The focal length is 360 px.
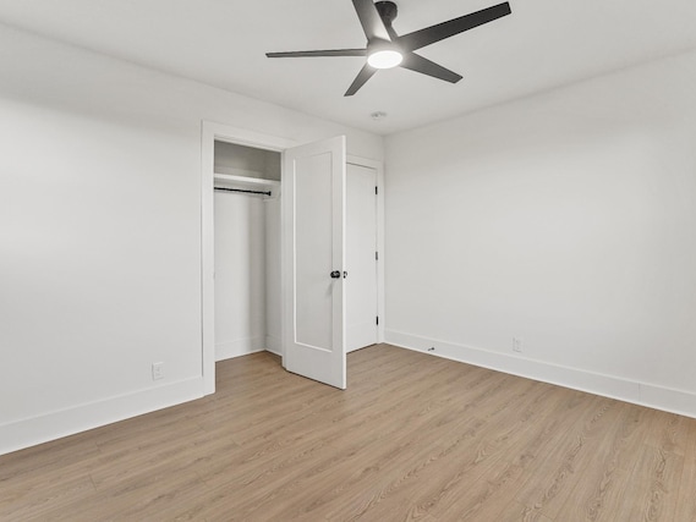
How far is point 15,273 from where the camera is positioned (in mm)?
2275

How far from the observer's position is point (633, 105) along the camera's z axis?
2814mm

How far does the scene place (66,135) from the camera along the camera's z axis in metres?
2.45

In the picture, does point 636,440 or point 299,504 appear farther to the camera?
point 636,440

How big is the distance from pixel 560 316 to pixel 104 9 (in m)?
4.03

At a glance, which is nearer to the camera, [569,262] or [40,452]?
[40,452]

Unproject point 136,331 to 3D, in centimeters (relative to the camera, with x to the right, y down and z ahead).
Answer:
(-160, 54, 274)

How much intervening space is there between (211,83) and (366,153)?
1972mm

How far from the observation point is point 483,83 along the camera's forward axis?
3.10 m

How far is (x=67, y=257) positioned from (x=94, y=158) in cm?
71

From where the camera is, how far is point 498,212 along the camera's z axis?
11.9 ft

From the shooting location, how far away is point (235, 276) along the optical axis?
4.17m

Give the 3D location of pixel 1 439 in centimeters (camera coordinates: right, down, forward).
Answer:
(-211, 109, 222)

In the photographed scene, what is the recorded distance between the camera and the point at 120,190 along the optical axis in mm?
2656

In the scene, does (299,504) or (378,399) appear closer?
(299,504)

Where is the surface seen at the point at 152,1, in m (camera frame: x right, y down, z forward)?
(-1.11, -1.47, 2.06)

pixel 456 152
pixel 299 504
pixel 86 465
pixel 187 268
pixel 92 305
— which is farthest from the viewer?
pixel 456 152

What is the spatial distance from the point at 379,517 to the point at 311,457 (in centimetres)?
60

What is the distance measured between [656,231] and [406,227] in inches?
93.0

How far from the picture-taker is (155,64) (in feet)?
8.97

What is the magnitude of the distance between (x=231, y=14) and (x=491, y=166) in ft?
8.78

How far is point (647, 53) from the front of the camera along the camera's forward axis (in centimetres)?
261

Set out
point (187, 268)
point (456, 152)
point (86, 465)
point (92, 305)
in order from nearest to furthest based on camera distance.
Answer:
1. point (86, 465)
2. point (92, 305)
3. point (187, 268)
4. point (456, 152)
